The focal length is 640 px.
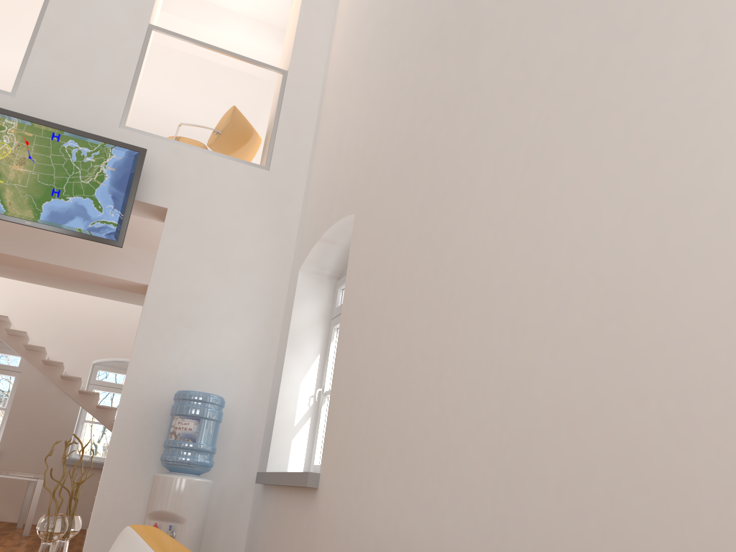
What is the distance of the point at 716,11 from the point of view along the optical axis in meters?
1.57

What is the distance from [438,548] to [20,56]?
5.14 metres

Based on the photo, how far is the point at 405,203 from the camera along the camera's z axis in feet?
10.8

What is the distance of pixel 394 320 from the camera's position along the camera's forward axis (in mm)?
3062

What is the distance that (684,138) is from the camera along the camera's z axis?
5.15 feet

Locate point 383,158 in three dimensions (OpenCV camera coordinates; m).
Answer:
(0.09, -0.71, 3.83)

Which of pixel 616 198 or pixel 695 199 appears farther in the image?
pixel 616 198

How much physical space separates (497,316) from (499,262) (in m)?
0.20

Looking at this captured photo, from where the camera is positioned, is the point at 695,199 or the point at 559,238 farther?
the point at 559,238

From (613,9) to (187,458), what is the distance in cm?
382

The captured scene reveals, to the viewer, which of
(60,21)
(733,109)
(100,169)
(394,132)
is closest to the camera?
(733,109)

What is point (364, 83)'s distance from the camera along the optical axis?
184 inches

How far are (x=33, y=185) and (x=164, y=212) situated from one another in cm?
101

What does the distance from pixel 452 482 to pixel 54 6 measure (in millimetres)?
5324

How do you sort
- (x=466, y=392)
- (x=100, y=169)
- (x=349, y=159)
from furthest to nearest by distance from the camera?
(x=100, y=169)
(x=349, y=159)
(x=466, y=392)

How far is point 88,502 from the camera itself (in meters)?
10.1

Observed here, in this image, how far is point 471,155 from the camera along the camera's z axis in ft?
8.81

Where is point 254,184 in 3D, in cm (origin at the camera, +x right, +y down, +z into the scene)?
(-101, -82, 569)

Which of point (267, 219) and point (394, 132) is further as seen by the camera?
point (267, 219)

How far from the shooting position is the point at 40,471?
32.7 ft

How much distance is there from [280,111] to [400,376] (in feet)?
12.6

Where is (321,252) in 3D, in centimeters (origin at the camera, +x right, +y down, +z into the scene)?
(-37, -19, 508)

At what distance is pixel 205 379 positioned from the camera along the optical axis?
506 centimetres
